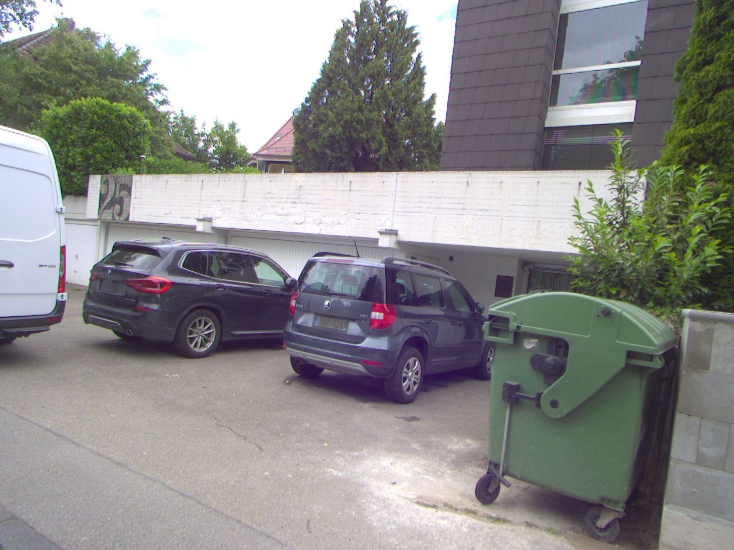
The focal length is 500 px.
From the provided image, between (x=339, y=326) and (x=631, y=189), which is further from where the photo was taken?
(x=339, y=326)

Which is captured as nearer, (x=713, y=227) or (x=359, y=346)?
(x=713, y=227)

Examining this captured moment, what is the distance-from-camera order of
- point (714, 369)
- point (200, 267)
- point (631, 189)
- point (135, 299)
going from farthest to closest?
point (200, 267) > point (135, 299) > point (631, 189) > point (714, 369)

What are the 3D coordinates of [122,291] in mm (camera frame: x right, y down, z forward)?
(-3354, 225, 6875)

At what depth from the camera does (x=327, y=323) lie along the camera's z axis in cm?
597

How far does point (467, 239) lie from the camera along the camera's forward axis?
9.18 meters

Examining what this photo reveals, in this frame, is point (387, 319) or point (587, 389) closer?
point (587, 389)

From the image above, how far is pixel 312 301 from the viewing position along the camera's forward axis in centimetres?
622

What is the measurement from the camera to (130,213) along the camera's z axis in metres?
14.5

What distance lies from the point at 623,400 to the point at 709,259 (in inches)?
75.3

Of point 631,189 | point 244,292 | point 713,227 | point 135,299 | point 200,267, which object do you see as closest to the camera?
point 713,227

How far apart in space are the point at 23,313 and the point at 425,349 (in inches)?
187

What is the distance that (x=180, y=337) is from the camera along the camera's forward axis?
6.99m

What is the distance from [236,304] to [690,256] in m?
5.99

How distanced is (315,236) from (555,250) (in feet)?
17.6

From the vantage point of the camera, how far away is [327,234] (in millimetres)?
10834

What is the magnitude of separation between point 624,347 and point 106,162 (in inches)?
655

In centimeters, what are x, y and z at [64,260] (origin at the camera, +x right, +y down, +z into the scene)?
(-371, -17, 619)

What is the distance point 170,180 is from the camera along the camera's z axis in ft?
45.1

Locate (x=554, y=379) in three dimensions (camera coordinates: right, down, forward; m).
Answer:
(1.14, 0.62, 3.00)

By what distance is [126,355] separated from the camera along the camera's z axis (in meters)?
7.00

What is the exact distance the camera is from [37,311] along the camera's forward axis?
5.88m

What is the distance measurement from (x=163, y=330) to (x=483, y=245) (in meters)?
5.49
